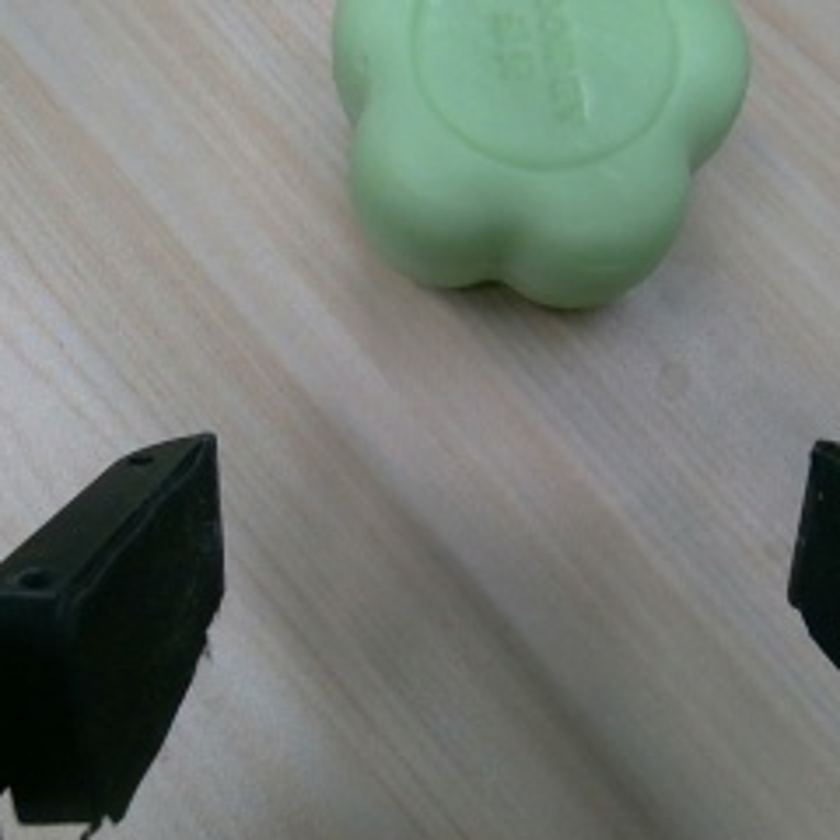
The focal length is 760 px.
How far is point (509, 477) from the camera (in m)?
0.137
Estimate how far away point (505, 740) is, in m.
0.132
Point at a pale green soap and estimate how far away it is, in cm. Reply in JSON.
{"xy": [544, 110], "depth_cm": 10.8}
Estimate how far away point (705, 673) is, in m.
0.134
